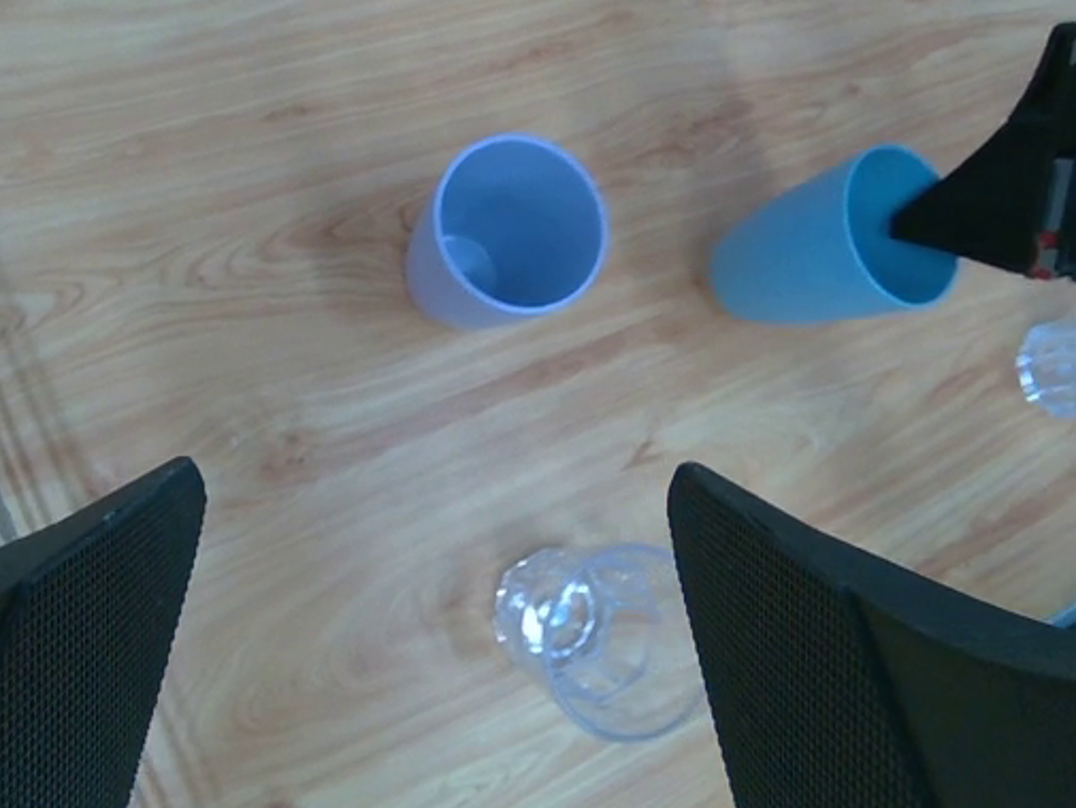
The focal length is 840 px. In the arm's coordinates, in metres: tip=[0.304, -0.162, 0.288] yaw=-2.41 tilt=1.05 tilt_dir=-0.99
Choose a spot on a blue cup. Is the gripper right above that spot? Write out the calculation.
Blue cup: at (812, 256)
Going straight down, the gripper lands at: (294, 491)
Gap right in the image ≈ 0.235 m
Gap up in the image ≈ 0.113 m
Image right, in the arm's axes = (cos(yaw), sin(yaw)) = (cos(-2.41), sin(-2.41)) = (-0.744, -0.668)
Image up, in the arm's axes = (-sin(yaw), cos(yaw)) = (0.668, -0.744)
Move = gap right · image right + gap up · image up = 0.235 · (-0.744, -0.668) + 0.113 · (0.668, -0.744) = (-0.099, -0.241) m
New position = tip + move = (0.304, -0.162) + (-0.099, -0.241) = (0.205, -0.403) m
Distance to move = √((-0.099)² + (-0.241)²) = 0.261 m
Lined up (within 0.02 m)? 0.261 ≥ 0.02, so no
